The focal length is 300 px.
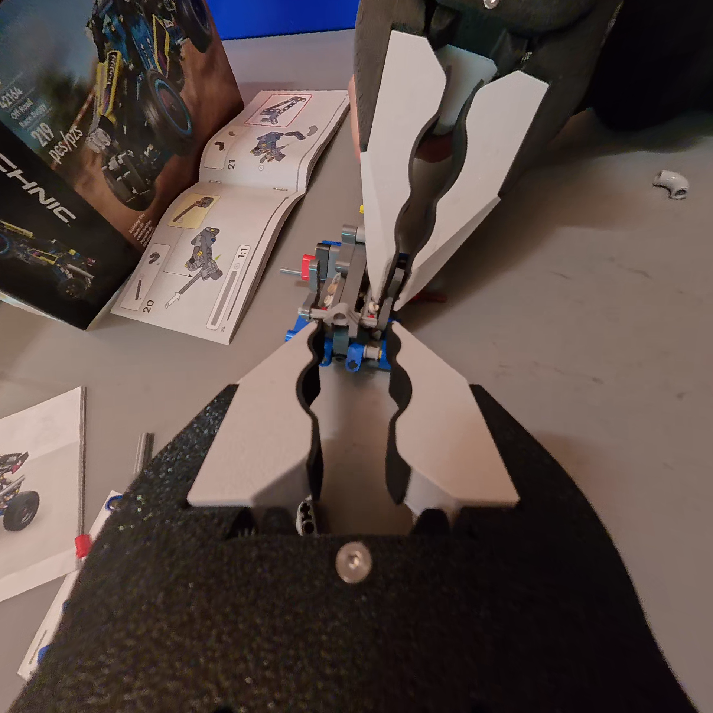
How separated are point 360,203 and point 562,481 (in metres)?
0.215

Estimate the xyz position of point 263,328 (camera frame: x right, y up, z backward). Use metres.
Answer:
(-0.060, 0.018, -0.192)

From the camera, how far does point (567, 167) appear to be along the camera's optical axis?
8.08 inches

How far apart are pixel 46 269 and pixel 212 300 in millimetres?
91

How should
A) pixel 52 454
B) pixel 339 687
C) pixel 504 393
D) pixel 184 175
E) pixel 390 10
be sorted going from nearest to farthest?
pixel 339 687 → pixel 390 10 → pixel 504 393 → pixel 52 454 → pixel 184 175

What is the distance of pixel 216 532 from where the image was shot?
5.8 cm

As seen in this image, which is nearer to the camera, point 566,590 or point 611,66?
point 566,590

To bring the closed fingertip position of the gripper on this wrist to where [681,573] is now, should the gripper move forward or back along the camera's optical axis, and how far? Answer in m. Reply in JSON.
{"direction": "back", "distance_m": 0.036}

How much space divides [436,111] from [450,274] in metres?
0.087

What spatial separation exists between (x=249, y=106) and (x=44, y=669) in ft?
1.257

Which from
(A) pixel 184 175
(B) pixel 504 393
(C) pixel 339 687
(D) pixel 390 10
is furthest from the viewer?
(A) pixel 184 175

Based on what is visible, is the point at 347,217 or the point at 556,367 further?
the point at 347,217

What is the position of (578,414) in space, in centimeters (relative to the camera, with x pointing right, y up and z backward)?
(10.7, -2.8, -14.4)

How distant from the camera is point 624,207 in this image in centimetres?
18.6

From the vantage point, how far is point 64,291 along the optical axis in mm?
191

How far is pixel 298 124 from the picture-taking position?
0.262 m

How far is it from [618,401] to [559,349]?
0.035 m

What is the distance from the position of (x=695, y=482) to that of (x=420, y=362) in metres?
0.133

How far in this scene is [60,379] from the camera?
0.200 meters

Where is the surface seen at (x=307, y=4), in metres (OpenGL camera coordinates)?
(-0.052, 0.370, -0.314)

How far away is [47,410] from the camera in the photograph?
0.189m

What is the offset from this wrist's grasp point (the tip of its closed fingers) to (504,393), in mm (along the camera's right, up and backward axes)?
(76, -34, -1)

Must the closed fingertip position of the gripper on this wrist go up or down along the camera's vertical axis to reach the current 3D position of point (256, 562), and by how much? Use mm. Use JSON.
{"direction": "down", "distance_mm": 49}

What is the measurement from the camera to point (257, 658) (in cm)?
4.0

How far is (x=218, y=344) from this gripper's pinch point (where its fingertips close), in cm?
9.7

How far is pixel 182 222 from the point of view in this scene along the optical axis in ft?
0.756

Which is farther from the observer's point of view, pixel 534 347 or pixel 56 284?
pixel 56 284
